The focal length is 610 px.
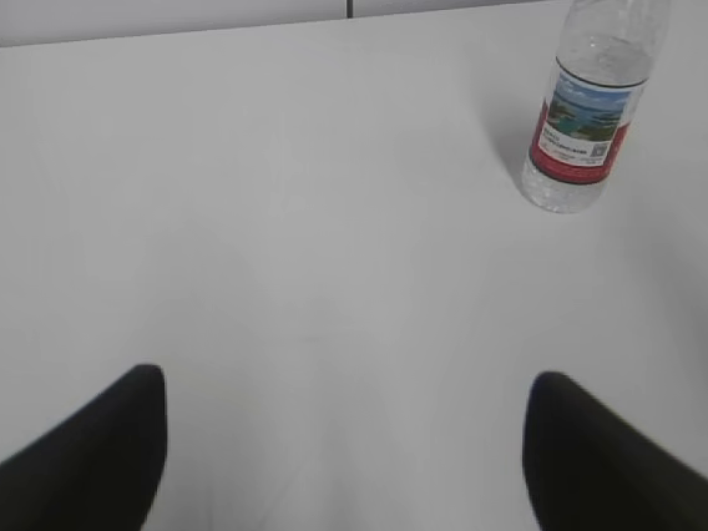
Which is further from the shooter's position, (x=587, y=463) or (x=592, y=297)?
(x=592, y=297)

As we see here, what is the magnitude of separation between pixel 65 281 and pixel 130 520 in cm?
39.2

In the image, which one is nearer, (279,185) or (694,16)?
(279,185)

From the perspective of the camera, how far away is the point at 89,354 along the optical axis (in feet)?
1.320

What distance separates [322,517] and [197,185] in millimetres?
290

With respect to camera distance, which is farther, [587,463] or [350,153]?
[350,153]

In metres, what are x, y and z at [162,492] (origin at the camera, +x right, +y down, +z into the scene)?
(-0.033, 0.039, 0.107)

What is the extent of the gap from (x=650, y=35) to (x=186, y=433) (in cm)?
37.2

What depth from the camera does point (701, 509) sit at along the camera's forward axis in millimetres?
78

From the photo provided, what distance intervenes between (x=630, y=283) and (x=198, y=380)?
0.979 feet

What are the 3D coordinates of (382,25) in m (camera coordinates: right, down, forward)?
(0.031, -0.268, 0.675)

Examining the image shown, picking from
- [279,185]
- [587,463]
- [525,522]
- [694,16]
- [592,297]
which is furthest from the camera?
[694,16]

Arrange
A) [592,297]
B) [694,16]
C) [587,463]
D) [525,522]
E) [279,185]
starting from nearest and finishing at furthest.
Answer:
[587,463] < [525,522] < [592,297] < [279,185] < [694,16]

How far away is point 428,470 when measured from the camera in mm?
349

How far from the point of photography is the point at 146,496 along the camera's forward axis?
0.099m

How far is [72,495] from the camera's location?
79 mm

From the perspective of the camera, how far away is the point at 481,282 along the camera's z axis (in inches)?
17.22

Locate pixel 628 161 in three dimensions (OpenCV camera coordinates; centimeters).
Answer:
(23.0, -8.8, 52.0)

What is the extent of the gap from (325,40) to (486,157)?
0.809 feet

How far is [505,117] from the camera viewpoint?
563 millimetres

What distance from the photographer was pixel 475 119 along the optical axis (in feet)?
1.851

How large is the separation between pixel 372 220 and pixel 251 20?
347mm

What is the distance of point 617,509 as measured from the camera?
3.26 inches
